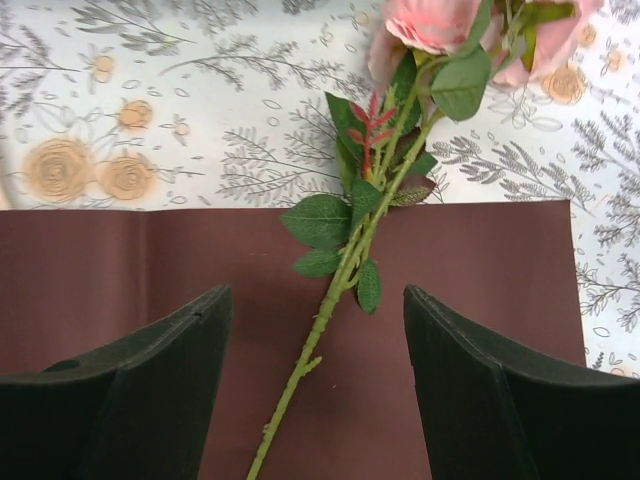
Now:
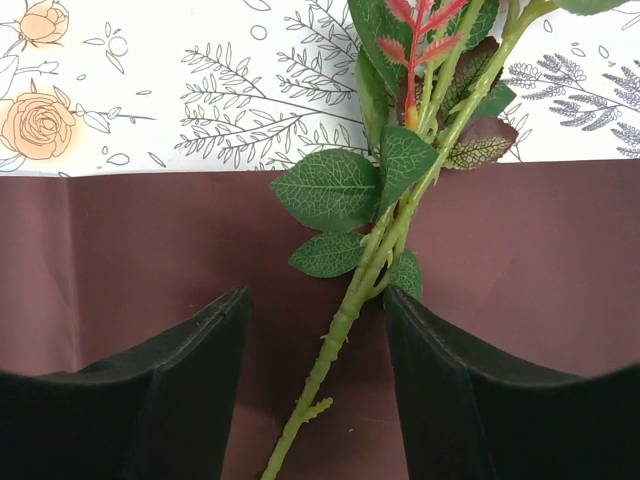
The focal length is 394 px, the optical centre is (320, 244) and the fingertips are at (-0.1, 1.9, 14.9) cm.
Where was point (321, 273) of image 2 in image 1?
[314, 274]
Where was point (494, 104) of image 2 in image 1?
[423, 167]
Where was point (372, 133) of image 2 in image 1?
[346, 184]
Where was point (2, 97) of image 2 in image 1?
[104, 160]
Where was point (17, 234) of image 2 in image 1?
[106, 248]
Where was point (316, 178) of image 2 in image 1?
[310, 213]
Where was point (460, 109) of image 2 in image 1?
[399, 169]
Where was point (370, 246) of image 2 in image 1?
[345, 254]
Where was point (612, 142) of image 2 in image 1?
[501, 191]
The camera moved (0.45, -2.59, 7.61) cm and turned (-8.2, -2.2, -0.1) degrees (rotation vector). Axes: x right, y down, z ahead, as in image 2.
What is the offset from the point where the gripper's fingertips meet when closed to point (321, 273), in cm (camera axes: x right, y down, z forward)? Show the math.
Match in image 1: (314, 274)
Lens distortion: small
Corrected for the turn = (314, 274) rotated by (8.2, 2.2, 0.1) degrees = (329, 218)
Disparity in y = 218 - 273 = -55 px
Pixels from centre = 218 - 244 = -26 px
Depth = (focal length * move down - pixels from centre * move ahead) / disparity = (394 * (-2.59) - (-26) * 7.61) / (-55) = (-1020.46 - (-197.86)) / (-55) = -822.6 / (-55) = 15.0 cm
Right of the camera = (x - centre x) * depth / focal length = (321 - 320) * 15.0 / 394 = 0.0 cm
Down from the camera = (y - centre y) * depth / focal length = (273 - 244) * 15.0 / 394 = 1.1 cm
Offset = (right, down, depth) - fingertips = (0.0, 1.1, 15.0) - (-0.1, 1.9, 14.9) = (0.1, -0.8, 0.1) cm
Between the fingers? maybe
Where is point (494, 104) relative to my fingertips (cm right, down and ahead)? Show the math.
Match in image 1: (423, 167)
Lens distortion: small
Corrected for the turn = (423, 167) rotated by (8.2, 2.2, 0.1) degrees = (444, 105)
Disparity in x = 444 - 494 = -50 px
Pixels from centre = 444 - 320 = 124 px
Depth = (focal length * move right - pixels from centre * move ahead) / disparity = (394 * 0.45 - 124 * 7.61) / (-50) = (177.3 - 943.64) / (-50) = -766.34 / (-50) = 15.3 cm
Right of the camera = (x - centre x) * depth / focal length = (494 - 320) * 15.3 / 394 = 6.8 cm
Down from the camera = (y - centre y) * depth / focal length = (104 - 244) * 15.3 / 394 = -5.4 cm
Offset = (right, down, depth) - fingertips = (6.8, -5.4, 15.3) - (-0.1, 1.9, 14.9) = (6.9, -7.3, 0.4) cm
Between the fingers? no
